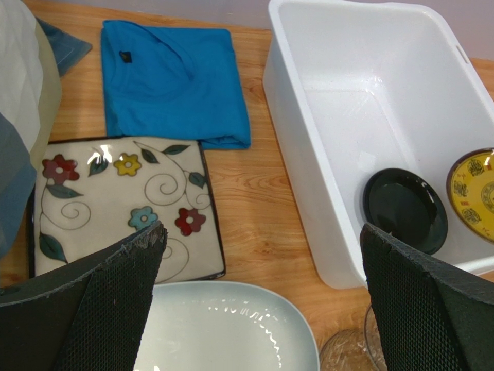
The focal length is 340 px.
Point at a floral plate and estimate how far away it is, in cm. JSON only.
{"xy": [118, 183], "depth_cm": 44.3}
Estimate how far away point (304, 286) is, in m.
0.46
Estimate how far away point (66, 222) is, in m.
0.40
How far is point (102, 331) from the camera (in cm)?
9.1
